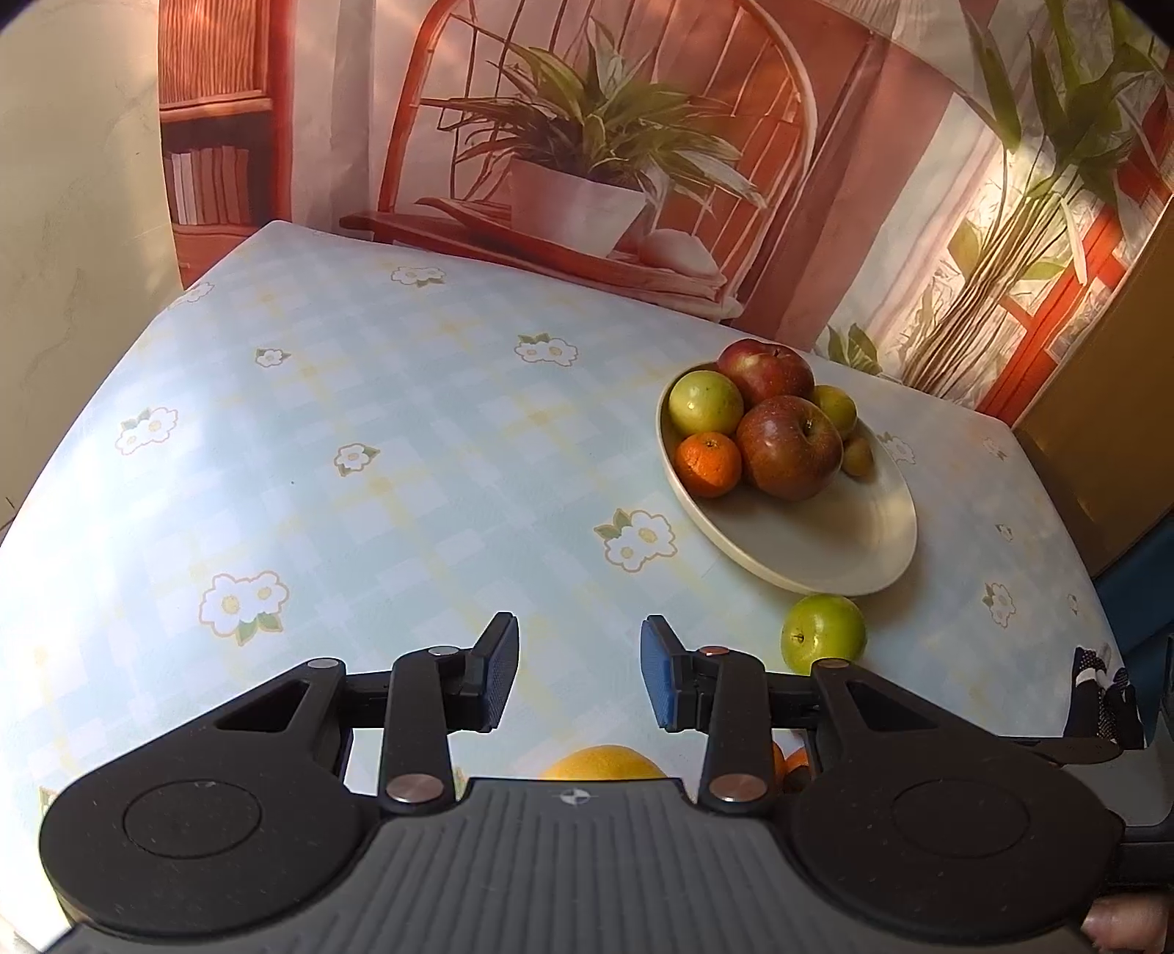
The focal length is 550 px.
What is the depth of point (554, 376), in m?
0.370
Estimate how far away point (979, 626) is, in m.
0.316
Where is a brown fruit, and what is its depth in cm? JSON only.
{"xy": [792, 452], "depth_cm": 29.5}
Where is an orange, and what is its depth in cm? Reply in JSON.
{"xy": [706, 461], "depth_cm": 30.4}
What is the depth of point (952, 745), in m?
0.059
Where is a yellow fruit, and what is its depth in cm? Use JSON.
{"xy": [601, 763], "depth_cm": 17.8}
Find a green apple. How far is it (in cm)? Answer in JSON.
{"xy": [825, 627], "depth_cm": 24.2}
